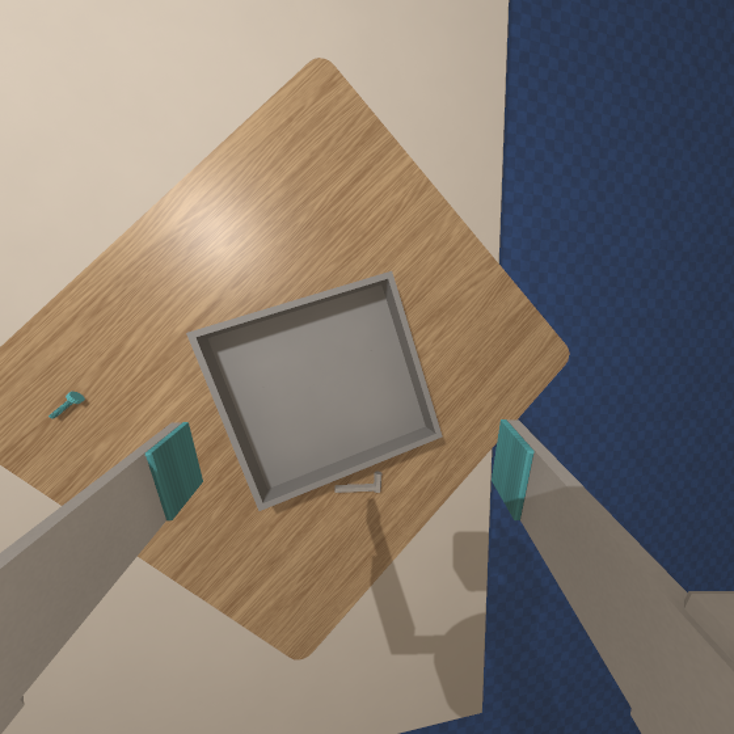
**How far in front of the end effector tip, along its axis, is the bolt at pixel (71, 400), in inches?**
5.5 in.

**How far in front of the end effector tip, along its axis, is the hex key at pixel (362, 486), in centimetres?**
16.8 cm.

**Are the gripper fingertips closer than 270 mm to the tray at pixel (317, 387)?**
Yep.

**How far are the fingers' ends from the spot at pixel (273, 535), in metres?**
0.270 m.

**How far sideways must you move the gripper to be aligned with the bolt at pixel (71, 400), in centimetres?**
Left: 25.4 cm.

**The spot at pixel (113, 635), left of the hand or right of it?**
Left.

